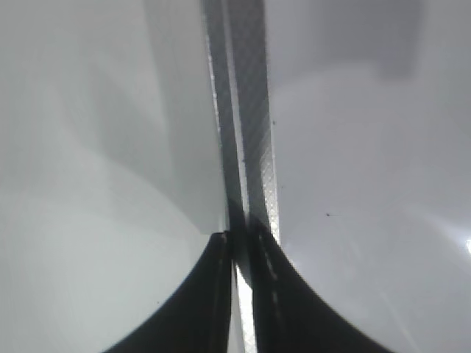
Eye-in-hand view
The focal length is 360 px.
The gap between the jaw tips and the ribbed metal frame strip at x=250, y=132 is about four centimetres.
